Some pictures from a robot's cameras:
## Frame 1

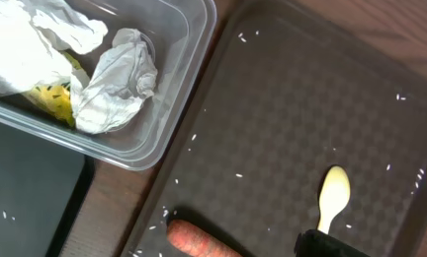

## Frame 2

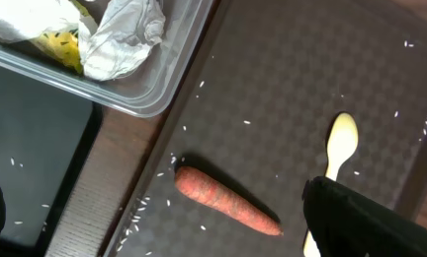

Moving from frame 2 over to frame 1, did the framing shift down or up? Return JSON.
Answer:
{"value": "up"}
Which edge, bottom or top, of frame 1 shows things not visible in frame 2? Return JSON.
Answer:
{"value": "top"}
